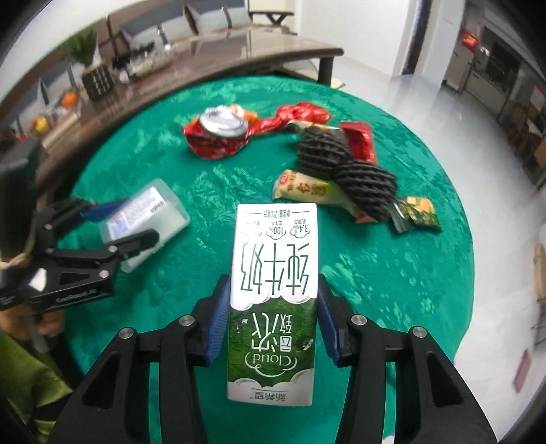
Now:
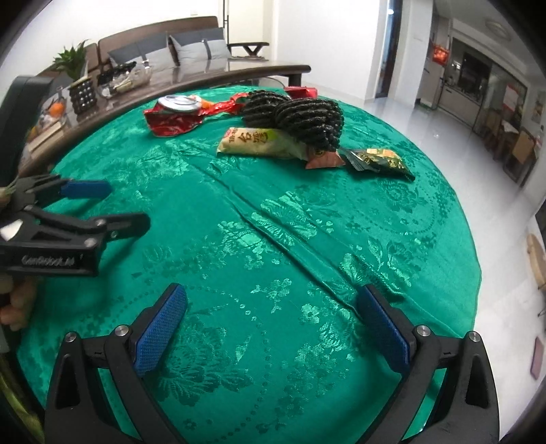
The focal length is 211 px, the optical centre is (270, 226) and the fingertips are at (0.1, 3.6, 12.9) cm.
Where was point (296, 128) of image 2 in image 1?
[356, 192]
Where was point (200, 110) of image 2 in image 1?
[246, 132]
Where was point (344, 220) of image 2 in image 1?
[380, 284]
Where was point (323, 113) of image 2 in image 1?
[385, 186]
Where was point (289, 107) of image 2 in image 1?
[350, 170]
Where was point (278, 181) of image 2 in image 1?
[333, 240]
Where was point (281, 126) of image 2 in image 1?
[338, 182]
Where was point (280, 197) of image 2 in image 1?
[336, 263]
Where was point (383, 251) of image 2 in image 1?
[402, 312]
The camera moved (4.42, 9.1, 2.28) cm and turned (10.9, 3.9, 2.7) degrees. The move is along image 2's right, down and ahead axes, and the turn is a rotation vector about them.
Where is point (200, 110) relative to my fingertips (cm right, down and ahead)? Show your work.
Same point in image 1: (246, 132)
Lens distortion: too large to triangulate
Estimated depth ≈ 25.3 cm
Right of the camera ≈ -9.8 cm
Down from the camera ≈ -16.4 cm
Offset = (right, down, depth) - fingertips = (-9.8, -16.4, 25.3) - (0.1, 3.6, 12.9) = (-9.9, -20.0, 12.4) cm
Between the fingers? no
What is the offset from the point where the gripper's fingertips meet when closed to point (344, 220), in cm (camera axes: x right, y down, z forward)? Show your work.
Same point in image 1: (380, 284)
Lens distortion: too large to triangulate
Estimated depth ≈ 15.2 cm
Right of the camera ≈ 5.5 cm
Down from the camera ≈ -0.4 cm
Offset = (right, down, depth) - fingertips = (5.5, -0.4, 15.2) - (0.1, 3.6, 12.9) = (5.4, -4.0, 2.3) cm
Between the fingers? no
